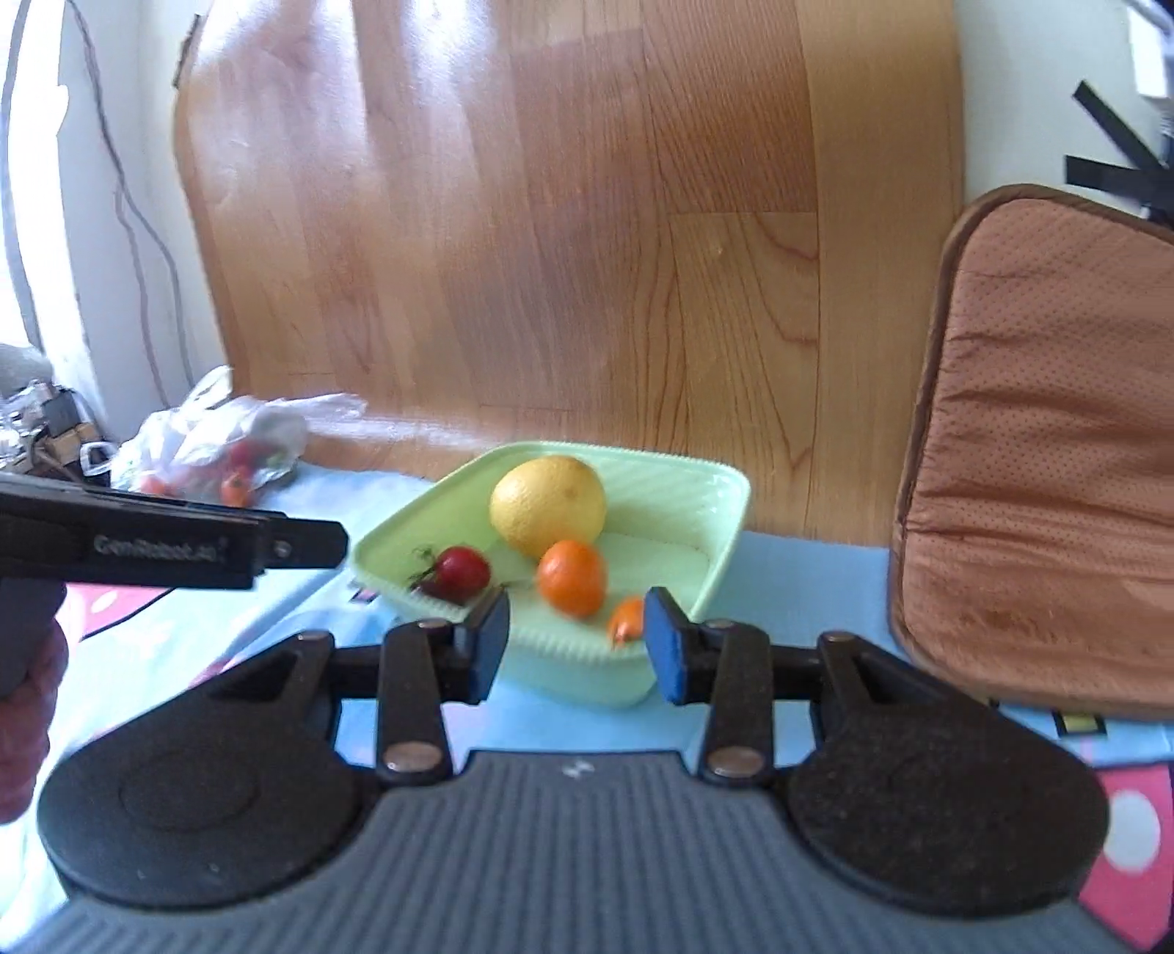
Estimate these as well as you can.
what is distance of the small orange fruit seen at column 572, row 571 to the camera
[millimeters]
Roughly 266 millimeters.
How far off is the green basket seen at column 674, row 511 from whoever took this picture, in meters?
Roughly 0.329 meters.
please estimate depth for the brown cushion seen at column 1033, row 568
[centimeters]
Roughly 24.2 centimeters.
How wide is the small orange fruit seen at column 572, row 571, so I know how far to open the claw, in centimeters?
Roughly 3.6 centimeters.
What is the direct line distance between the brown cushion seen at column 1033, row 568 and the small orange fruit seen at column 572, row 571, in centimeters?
Roughly 28.2 centimeters.
